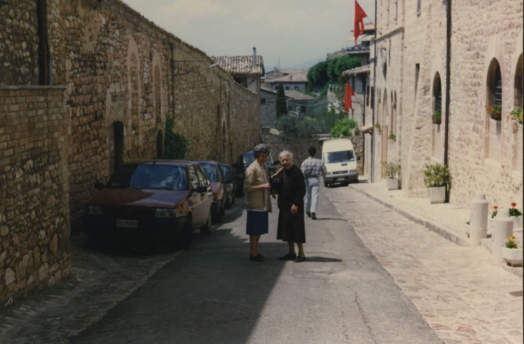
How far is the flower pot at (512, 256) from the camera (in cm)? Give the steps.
Edge pixels: (502, 256), (522, 256)
Actual size ≈ 27.8 cm
Size in the image = 522 − 502 = 20 px
Focal length ≈ 620 px
Depth = focal length × actual size ÷ size in the image = 620 × 27.8 ÷ 20 = 861.8 cm
